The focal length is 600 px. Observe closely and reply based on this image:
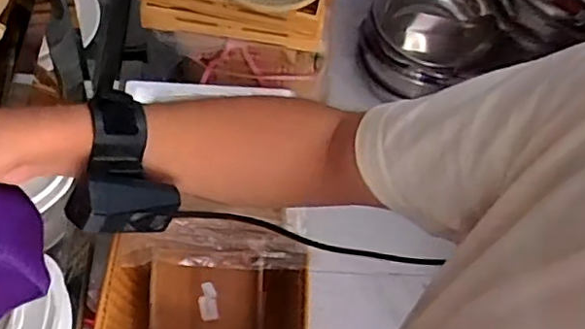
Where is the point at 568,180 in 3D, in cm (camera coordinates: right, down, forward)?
(11.8, 0.8, 28.4)

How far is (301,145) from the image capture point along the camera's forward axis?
421 millimetres

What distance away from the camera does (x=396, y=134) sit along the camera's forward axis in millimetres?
376

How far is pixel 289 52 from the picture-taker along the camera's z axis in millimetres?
1237

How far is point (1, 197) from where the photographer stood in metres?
0.359

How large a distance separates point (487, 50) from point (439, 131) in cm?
143.3

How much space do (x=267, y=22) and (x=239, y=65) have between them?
13.2cm

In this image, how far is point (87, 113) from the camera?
1.161 feet

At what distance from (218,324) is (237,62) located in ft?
1.781

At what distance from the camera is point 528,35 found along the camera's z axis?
5.273ft

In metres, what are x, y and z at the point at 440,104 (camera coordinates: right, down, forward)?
(0.083, -0.034, 0.364)

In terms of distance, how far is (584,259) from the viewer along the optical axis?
0.261 meters

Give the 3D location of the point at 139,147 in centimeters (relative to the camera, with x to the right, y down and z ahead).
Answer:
(-9.9, -1.1, 37.6)

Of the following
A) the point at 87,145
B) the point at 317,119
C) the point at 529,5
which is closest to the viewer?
the point at 87,145

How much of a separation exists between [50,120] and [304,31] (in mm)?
895

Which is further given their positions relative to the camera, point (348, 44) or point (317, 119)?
point (348, 44)

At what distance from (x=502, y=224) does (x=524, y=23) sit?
1407mm

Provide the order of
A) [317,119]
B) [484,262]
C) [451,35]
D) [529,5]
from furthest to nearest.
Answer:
[451,35] → [529,5] → [317,119] → [484,262]

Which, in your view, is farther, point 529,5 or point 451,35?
point 451,35

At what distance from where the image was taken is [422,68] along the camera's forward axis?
1.741 metres

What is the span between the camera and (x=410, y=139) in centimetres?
36.7

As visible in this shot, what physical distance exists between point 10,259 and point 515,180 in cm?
29.6

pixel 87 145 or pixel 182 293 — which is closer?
pixel 87 145
